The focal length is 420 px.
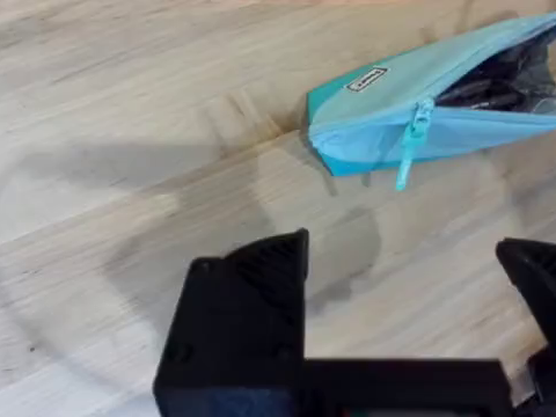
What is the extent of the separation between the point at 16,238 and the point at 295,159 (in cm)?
21.3

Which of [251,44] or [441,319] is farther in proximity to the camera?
[441,319]

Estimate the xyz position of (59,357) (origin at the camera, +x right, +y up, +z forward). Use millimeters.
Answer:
(-156, -107, 315)

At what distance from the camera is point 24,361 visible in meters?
0.310

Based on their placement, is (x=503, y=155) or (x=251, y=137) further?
(x=503, y=155)

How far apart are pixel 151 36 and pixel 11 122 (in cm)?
11.5

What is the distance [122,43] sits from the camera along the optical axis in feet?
1.061

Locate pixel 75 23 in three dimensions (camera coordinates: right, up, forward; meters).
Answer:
(-0.144, 0.132, 0.315)

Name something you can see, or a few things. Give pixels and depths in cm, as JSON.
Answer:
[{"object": "small white label", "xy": [365, 80], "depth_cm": 33.3}]

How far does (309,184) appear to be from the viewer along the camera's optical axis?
36.5 cm

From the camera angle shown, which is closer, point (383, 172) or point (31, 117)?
point (31, 117)

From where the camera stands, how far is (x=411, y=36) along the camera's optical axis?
1.274 feet

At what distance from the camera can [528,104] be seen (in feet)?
1.235

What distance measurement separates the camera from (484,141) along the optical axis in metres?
0.335

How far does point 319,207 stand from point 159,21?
193mm

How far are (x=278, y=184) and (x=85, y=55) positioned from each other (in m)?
0.171

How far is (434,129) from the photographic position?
312mm

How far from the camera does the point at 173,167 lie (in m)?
0.334
